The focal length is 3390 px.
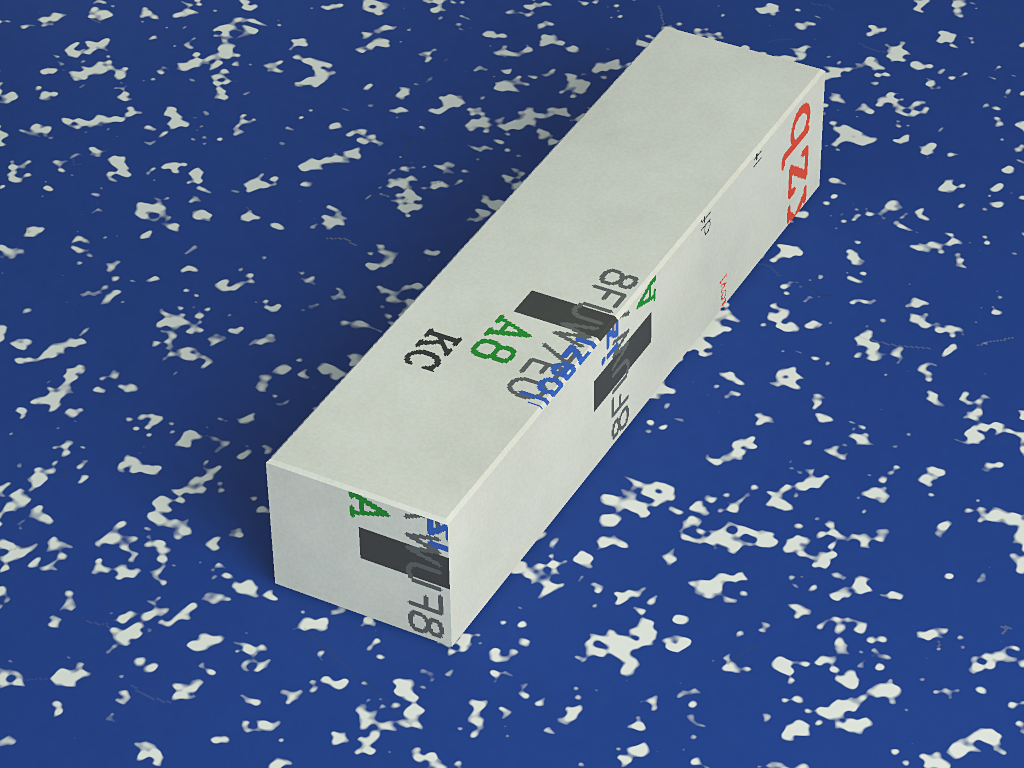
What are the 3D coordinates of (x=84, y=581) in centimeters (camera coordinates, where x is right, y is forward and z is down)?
(-9.0, 71.2, 4.2)

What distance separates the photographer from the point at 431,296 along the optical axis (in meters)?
0.73

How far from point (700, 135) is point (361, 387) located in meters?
0.12

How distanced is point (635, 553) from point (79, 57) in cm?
23.8

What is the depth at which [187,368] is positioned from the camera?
768 mm

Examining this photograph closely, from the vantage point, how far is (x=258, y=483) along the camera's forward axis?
2.416ft

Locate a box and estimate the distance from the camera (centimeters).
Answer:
[544, 336], 71.9 centimeters

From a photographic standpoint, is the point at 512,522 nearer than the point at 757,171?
Yes

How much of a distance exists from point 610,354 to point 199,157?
0.504 feet

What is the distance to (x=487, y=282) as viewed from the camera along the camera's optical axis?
73.4 cm

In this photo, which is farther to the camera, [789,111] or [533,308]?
[789,111]

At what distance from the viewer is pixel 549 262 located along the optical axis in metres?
0.74

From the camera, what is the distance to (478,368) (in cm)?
71.1

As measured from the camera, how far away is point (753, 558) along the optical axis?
28.14 inches

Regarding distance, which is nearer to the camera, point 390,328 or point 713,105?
point 390,328

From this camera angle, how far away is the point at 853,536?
2.362ft

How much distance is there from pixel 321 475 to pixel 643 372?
0.311 ft

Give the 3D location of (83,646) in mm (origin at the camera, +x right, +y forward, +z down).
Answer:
(-88, 697, 54)
